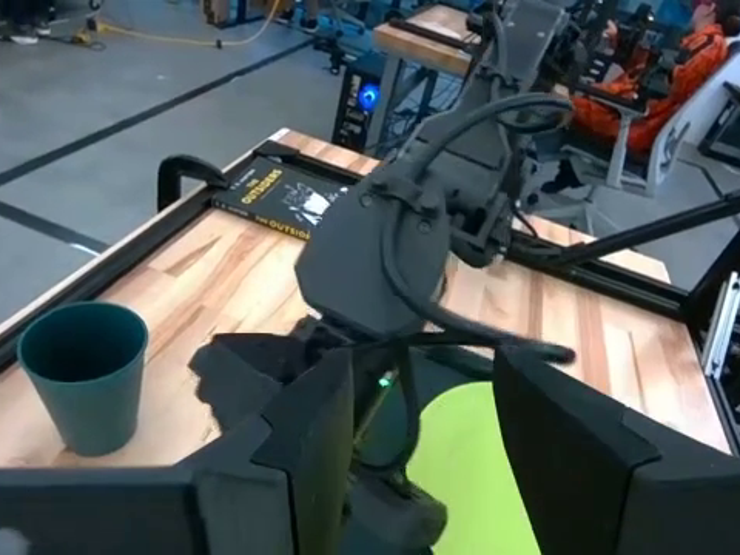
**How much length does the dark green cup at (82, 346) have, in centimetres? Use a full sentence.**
From one end to the other, the dark green cup at (82, 346) is roughly 11.6 cm.

